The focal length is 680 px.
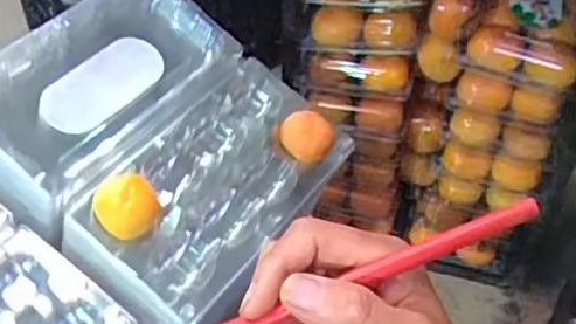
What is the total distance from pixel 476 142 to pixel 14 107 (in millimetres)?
555

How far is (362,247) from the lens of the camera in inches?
11.17

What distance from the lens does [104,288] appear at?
0.587 metres

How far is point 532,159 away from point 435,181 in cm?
13.4

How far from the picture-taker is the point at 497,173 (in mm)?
902

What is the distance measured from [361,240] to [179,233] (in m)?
0.313

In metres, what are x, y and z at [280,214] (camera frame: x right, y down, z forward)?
(-0.006, 0.047, 0.614)

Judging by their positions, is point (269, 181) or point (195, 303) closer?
point (195, 303)

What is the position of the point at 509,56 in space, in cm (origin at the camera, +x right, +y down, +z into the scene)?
(25.4, -12.1, 80.2)

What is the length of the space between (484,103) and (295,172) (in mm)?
310

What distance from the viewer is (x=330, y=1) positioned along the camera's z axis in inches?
30.74

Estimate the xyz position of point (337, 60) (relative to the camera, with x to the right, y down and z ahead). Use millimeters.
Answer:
(59, -124, 835)

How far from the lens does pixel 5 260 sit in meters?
0.575

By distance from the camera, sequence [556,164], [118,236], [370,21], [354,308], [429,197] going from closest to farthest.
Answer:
[354,308]
[118,236]
[370,21]
[556,164]
[429,197]

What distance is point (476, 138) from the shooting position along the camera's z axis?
0.874 meters

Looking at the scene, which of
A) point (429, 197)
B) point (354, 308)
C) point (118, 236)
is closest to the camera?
point (354, 308)

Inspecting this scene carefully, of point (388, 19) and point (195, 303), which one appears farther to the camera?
point (388, 19)

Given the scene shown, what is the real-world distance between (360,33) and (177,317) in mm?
416

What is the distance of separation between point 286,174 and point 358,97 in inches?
9.55

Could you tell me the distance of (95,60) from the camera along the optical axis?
2.100ft

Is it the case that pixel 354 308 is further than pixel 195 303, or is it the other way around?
pixel 195 303

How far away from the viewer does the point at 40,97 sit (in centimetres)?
62.5

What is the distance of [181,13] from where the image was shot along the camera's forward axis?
697mm
